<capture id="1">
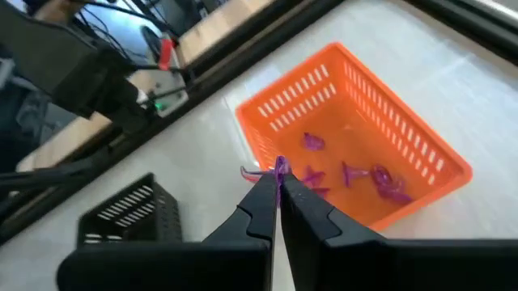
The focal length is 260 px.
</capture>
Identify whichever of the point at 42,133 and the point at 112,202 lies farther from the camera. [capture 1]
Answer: the point at 42,133
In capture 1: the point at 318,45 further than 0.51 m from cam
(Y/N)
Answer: N
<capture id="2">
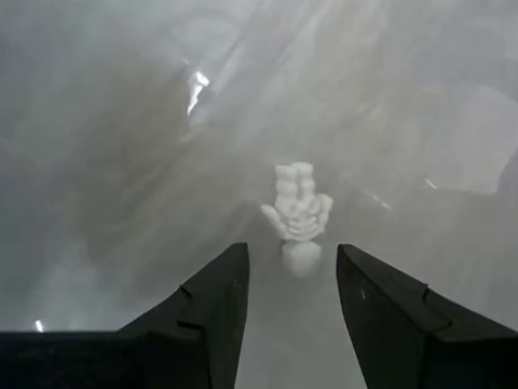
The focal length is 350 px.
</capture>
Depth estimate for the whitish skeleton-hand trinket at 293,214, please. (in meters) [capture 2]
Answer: ~0.111 m
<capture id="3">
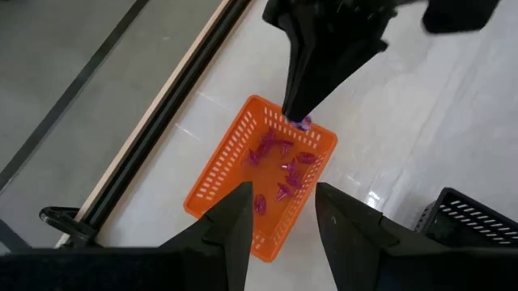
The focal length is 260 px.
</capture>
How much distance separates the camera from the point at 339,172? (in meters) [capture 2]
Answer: ~0.116 m
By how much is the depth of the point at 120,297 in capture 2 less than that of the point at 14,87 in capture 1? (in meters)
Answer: 1.580 m
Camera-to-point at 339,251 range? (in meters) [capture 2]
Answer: ~0.103 m
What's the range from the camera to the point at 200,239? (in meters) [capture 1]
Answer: ~0.278 m
